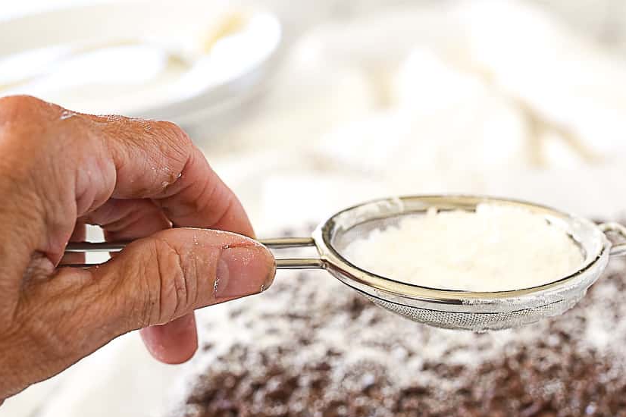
What distance is the fine mesh sieve at column 447, row 299 from the camera at? Answer in a sentence.
Answer:
It's roughly 403 millimeters from the lens.
depth of the strainer handle at column 263, row 241
Answer in a sentence.
Answer:
The depth is 403 millimeters.
dist the strainer handle at column 263, row 241 to the surface at column 387, row 339? Tell me briefly.
Answer:
139 millimeters or so.
How far away does the surface at column 1, row 232 sit from the point where this was shot? Tell me briefly.
Answer:
344 millimeters, roughly.
Which is nearest the camera out of the surface at column 12, row 202 and the surface at column 433, row 391? Tell me briefly.
Answer:
The surface at column 12, row 202.
Estimate depth: the surface at column 387, row 339. Answer in a sentence.
Answer:
That's 534 millimeters.
